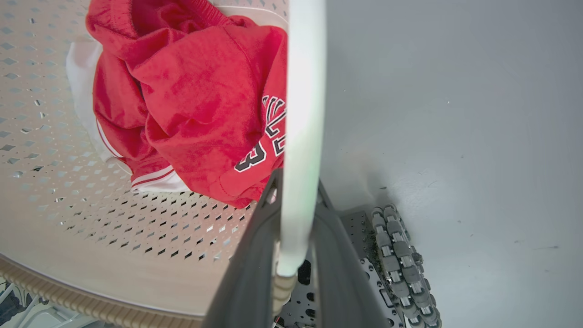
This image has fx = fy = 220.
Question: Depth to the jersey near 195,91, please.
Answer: The jersey near 195,91 sits about 0.175 m away.

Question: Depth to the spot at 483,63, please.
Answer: The spot at 483,63 sits about 0.346 m away.

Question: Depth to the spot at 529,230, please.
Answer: The spot at 529,230 sits about 0.394 m away.

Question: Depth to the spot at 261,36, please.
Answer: The spot at 261,36 sits about 0.186 m away.

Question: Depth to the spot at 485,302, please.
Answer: The spot at 485,302 sits about 0.451 m away.

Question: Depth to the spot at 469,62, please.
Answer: The spot at 469,62 sits about 0.350 m away.

